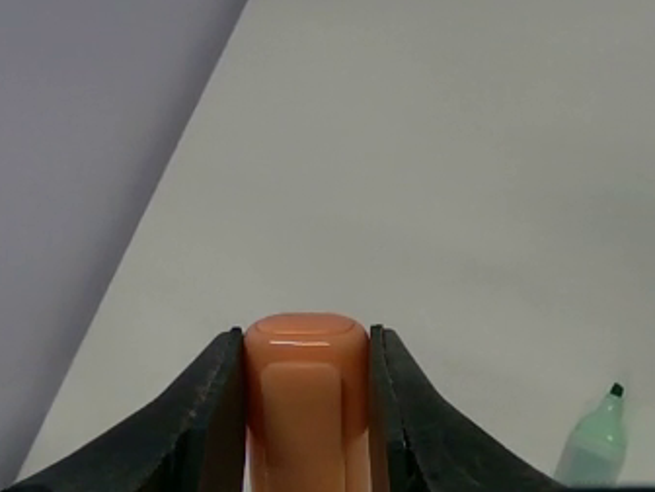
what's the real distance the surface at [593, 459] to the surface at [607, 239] 10.3 centimeters
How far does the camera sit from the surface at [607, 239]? 35.5 centimeters
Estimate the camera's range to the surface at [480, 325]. 38.3 centimeters
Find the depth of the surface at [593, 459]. 31.1 centimeters
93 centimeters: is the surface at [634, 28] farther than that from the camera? No
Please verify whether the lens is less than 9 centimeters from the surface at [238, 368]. No
